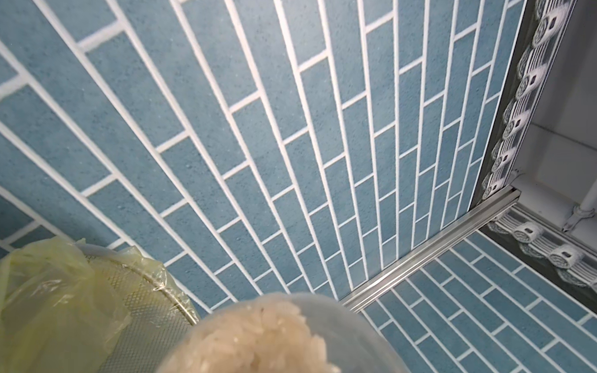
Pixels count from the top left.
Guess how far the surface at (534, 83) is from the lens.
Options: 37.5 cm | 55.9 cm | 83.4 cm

55.9 cm

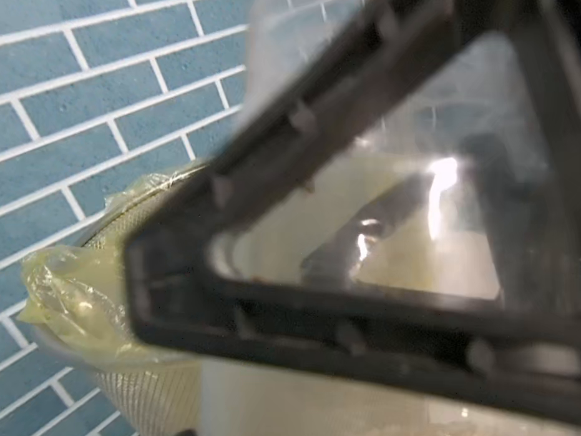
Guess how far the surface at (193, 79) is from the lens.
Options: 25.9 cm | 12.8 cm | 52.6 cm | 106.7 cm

52.6 cm

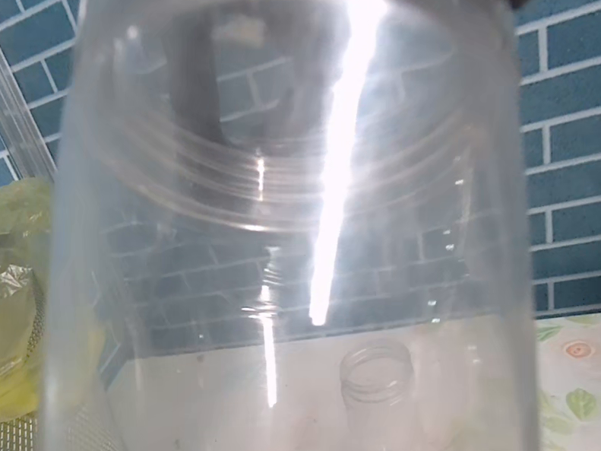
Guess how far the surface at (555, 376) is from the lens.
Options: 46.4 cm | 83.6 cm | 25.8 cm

46.4 cm

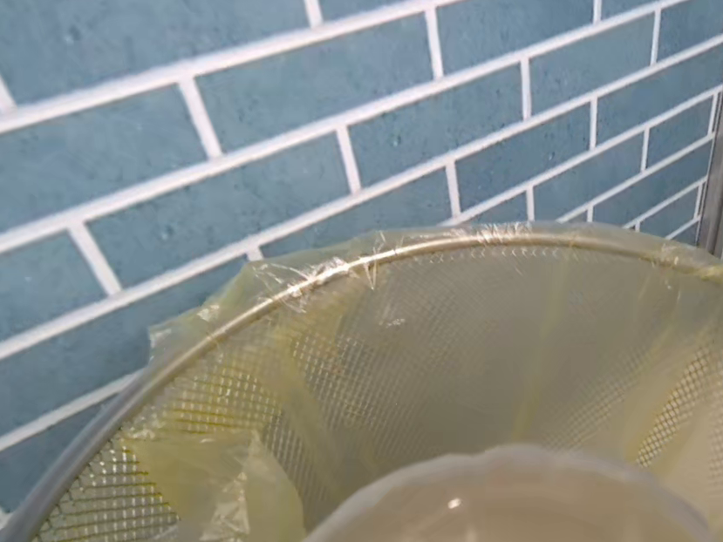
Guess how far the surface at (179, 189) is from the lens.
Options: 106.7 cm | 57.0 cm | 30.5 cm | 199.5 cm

30.5 cm

